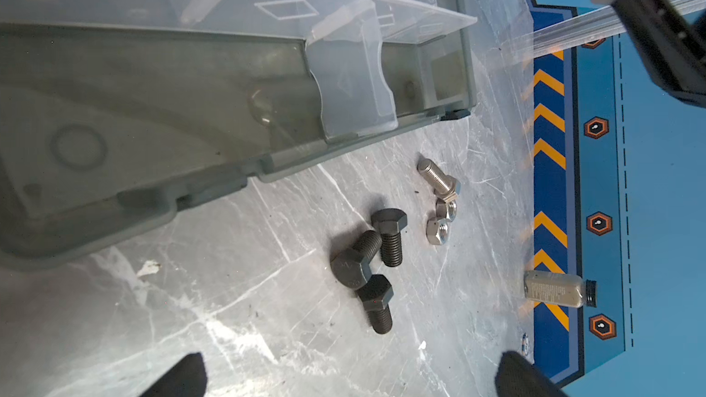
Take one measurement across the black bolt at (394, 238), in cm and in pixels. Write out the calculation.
Physical size ≈ 4.2 cm
Edges: (386, 208), (401, 262)
Size in pixels = √((401 - 386)² + (262 - 208)²) = 56 px
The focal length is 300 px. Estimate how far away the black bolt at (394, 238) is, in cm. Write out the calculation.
Distance from the camera = focal length × physical size / size in pixels = 300 × 4.2 / 56 = 22.5 cm
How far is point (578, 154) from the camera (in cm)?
68.0
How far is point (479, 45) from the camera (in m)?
0.431
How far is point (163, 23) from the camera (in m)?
0.123
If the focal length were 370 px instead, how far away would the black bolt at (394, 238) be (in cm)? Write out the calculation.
Distance from the camera = focal length × physical size / size in pixels = 370 × 4.2 / 56 = 27.8 cm
